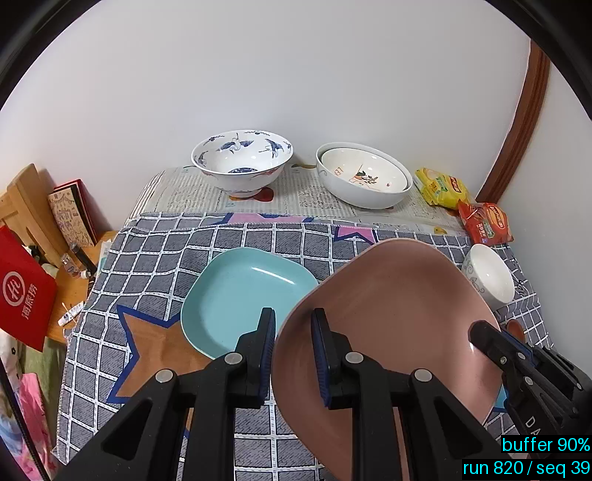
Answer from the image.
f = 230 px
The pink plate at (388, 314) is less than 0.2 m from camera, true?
yes
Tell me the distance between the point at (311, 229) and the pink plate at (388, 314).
about 0.215 m
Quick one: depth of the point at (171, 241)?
about 0.311 m
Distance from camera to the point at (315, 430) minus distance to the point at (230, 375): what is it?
about 0.024 m
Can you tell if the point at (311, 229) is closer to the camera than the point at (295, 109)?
yes
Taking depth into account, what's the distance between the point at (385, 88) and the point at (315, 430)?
about 0.557 m
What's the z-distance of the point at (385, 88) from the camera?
about 0.359 m
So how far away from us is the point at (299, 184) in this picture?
about 0.444 m
